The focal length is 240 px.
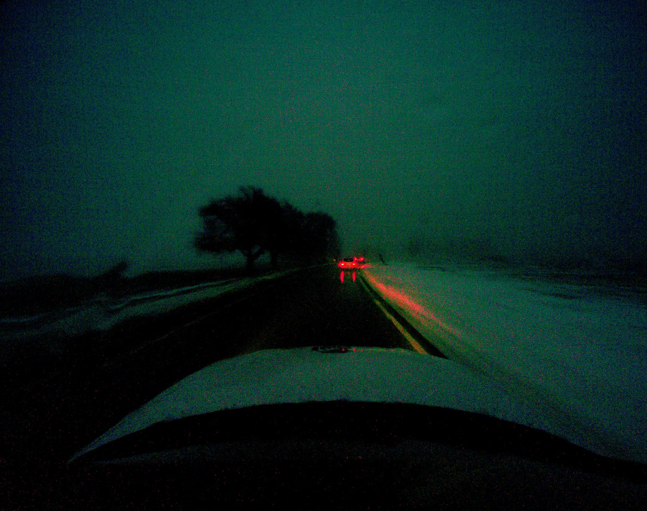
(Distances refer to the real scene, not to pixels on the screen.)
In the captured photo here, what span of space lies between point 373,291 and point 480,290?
15.9ft

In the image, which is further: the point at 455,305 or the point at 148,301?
the point at 148,301

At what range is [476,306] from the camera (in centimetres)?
716

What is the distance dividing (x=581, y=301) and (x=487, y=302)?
3392mm

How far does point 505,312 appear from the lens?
6656 millimetres

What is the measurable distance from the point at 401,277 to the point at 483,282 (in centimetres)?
482

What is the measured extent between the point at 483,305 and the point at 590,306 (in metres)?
3.21

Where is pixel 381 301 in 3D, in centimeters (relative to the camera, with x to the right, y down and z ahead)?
(179, 155, 811)

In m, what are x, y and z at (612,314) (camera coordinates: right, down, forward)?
(7.40, 1.55, 6.30)

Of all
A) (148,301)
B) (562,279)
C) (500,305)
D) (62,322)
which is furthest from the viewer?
(562,279)

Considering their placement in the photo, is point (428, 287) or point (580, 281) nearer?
point (428, 287)

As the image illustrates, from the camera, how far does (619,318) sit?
19.5 ft

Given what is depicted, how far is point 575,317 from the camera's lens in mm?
6090

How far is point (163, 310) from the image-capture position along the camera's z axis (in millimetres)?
6872

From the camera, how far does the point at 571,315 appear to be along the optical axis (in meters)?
6.43

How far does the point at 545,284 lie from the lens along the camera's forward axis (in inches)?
490

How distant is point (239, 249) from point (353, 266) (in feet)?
39.0

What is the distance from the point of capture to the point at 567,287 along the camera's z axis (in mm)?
11212

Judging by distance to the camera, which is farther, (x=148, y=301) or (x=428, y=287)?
(x=428, y=287)

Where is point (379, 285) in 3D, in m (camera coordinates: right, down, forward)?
(2.59, 1.57, 12.13)

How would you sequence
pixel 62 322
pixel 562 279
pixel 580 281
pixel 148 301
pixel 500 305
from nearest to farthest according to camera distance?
pixel 62 322
pixel 500 305
pixel 148 301
pixel 580 281
pixel 562 279

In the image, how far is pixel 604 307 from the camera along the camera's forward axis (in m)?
7.08

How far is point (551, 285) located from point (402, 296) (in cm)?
913
